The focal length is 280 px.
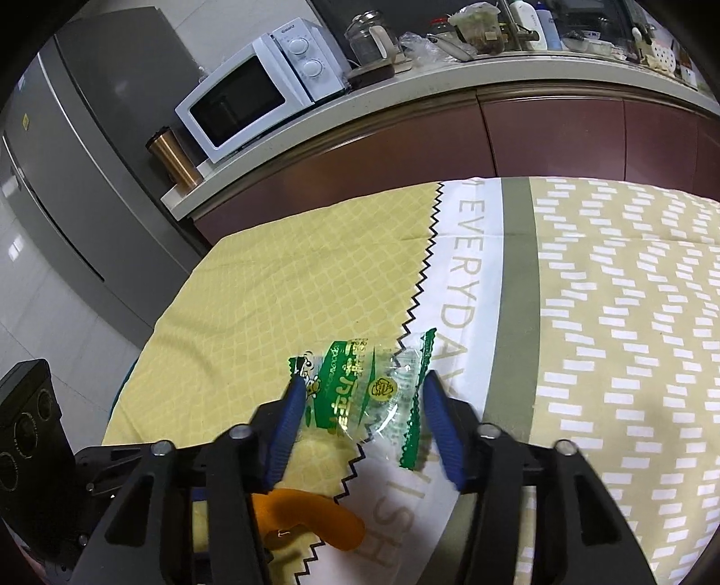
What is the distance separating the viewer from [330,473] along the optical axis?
117 millimetres

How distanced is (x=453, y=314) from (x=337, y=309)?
3.00 inches

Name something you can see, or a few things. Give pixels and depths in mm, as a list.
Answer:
- wrapper (360, 396): 123 mm
- bench cloth (279, 279): 235 mm

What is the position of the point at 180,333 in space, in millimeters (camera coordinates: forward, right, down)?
(268, -209, 26)

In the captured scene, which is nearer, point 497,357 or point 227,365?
point 497,357

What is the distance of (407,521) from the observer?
0.296ft

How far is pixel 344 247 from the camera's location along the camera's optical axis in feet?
0.72

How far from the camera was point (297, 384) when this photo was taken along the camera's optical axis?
11.1 cm

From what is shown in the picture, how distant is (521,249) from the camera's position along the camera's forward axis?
146mm

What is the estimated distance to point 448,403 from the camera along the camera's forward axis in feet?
0.31

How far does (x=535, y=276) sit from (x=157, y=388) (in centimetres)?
34.5

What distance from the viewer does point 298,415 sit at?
0.336 ft

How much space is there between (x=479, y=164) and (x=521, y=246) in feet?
1.32

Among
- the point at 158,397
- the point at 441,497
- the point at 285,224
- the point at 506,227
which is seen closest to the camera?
the point at 441,497

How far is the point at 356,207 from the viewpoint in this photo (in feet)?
0.81

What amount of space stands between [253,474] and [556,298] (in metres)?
0.15

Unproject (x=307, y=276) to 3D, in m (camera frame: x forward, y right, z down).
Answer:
(0.221, -0.045, -0.029)

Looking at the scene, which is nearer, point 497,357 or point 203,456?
point 203,456
